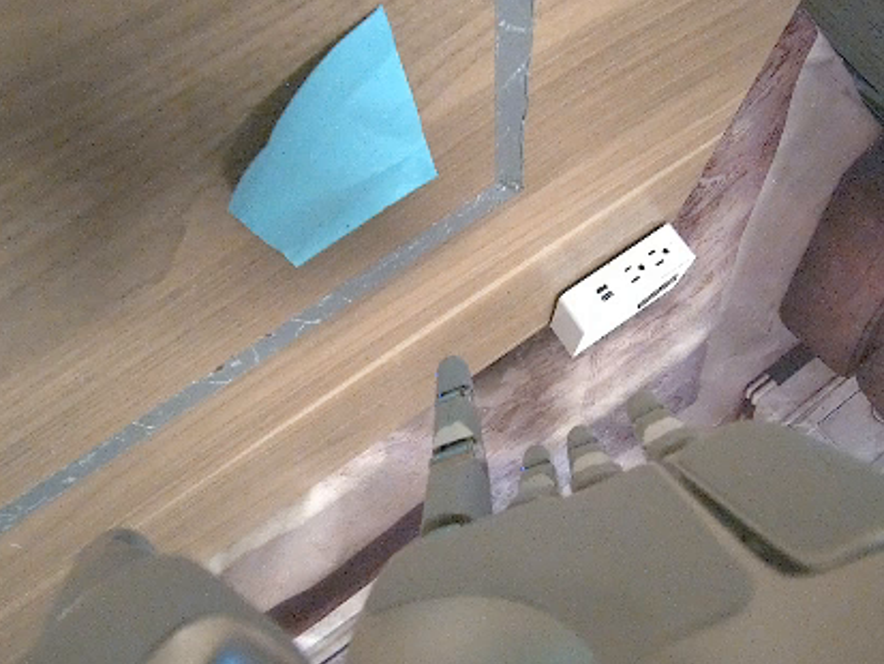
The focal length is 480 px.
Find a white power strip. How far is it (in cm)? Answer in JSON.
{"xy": [626, 285], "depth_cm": 49.0}
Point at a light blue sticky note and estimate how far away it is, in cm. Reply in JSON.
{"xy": [332, 161], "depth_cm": 18.2}
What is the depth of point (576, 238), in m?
0.400
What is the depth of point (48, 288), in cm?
15.8
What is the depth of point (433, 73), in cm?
18.1
